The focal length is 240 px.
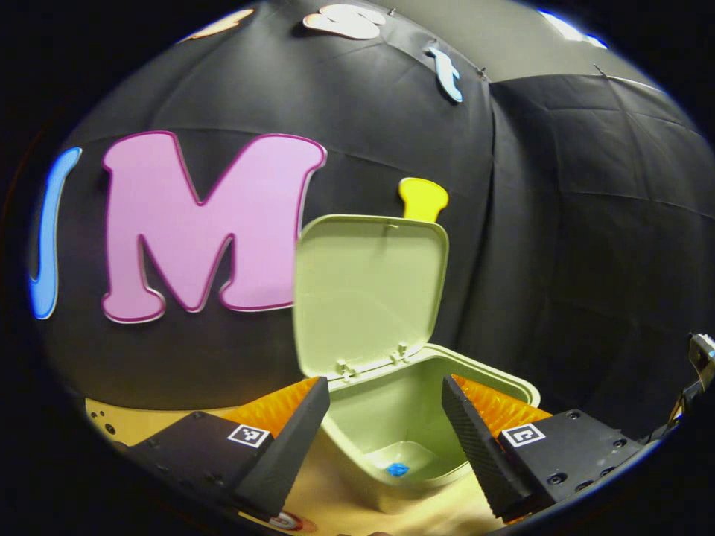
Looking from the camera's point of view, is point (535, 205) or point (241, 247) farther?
point (535, 205)

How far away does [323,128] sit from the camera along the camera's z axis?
336 millimetres

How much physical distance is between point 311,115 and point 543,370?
963 millimetres

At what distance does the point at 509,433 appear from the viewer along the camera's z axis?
54 millimetres

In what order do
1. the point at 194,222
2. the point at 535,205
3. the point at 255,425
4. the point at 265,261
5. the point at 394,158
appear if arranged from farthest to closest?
the point at 535,205 → the point at 394,158 → the point at 265,261 → the point at 194,222 → the point at 255,425

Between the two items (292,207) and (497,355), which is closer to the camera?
(292,207)

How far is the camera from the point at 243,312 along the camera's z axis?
0.343m

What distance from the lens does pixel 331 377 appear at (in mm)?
235

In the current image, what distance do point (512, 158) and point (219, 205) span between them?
0.813 m

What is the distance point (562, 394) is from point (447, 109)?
1039 millimetres

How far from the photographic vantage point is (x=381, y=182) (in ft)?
1.380

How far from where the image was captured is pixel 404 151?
0.429 m

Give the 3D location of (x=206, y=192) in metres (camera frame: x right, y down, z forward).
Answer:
(-0.216, -0.120, 0.272)

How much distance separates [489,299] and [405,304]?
0.492 m

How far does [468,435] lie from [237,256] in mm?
347

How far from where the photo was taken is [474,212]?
605 mm

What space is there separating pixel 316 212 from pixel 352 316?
8.35 inches

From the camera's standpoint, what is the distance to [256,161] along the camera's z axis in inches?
11.74

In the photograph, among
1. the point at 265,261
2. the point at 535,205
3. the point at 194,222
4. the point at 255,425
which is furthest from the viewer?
the point at 535,205

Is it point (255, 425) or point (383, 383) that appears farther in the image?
point (383, 383)

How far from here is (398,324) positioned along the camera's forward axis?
27.2cm

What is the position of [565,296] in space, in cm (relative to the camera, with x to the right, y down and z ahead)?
(59.8, 9.1, 49.1)

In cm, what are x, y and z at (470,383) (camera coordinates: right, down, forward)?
(6.8, 8.2, 12.0)
